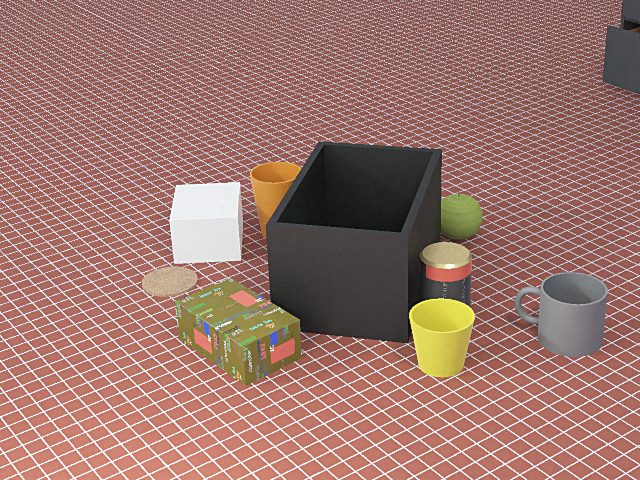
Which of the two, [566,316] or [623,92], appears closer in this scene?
[566,316]

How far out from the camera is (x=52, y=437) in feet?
4.728

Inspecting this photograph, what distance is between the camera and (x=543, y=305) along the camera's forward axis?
1556 mm

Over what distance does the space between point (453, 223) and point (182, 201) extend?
0.443 meters

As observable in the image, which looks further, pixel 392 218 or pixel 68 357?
pixel 392 218

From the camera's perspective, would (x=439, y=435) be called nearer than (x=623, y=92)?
Yes

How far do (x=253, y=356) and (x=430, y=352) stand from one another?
0.774ft

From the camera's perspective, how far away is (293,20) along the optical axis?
2.981 meters

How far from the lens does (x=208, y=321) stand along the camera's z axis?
5.092ft

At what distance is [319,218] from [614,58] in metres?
0.938

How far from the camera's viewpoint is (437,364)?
59.58 inches

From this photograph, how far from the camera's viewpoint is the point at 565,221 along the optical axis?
1.914m

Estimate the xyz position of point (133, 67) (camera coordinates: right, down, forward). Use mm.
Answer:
(-444, -411, 2696)

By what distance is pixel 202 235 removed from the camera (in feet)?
5.938

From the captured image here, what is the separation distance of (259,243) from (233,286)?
0.851 feet

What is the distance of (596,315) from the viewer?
60.41 inches

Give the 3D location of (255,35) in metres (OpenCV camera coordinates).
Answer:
(-0.164, -0.520, 2.880)

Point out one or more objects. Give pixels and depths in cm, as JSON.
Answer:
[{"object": "mug", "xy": [566, 319], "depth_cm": 153.3}]
